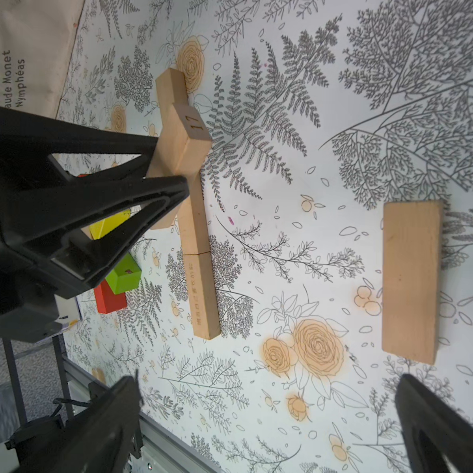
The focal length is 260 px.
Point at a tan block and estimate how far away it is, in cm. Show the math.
Position in the image: (198, 263)
Opposite edges: (196, 254), (208, 339)
Size in the image = √((208 - 196)² + (339 - 254)²) = 86 px
Physical size ≈ 7.4 cm
Depth = focal length × physical size / size in the image = 260 × 7.4 / 86 = 22.4 cm
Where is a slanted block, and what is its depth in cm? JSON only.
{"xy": [111, 302], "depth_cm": 36.4}
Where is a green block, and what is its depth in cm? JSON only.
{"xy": [124, 276], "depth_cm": 32.6}
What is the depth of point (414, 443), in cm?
8.2
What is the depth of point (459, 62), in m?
0.119
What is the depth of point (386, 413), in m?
0.162
